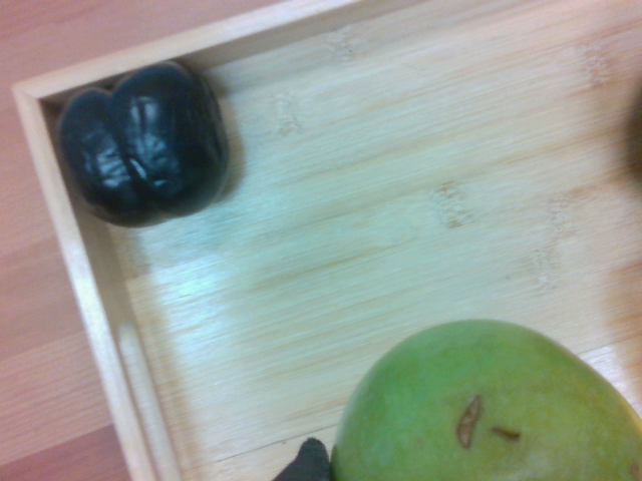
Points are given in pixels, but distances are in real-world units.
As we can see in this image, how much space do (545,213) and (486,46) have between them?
7.0 cm

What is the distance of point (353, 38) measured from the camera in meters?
0.24

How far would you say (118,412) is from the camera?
234 mm

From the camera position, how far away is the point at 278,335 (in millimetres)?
245

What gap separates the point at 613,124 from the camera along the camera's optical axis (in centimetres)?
24.2

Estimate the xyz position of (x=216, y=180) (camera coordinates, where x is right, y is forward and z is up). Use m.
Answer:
(-0.038, 0.222, 0.022)

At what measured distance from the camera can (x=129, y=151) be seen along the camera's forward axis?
0.20 meters

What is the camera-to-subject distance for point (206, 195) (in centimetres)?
22.2

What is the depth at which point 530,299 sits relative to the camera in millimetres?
244

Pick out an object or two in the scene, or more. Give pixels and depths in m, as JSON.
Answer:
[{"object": "black fruit", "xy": [145, 143], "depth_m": 0.204}]

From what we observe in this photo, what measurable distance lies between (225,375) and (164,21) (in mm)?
146

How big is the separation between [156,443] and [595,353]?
0.584ft

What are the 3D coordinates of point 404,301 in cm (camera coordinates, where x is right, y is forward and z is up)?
(3.4, 24.4, -2.4)

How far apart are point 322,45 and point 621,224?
138 mm

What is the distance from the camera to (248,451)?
0.25 meters
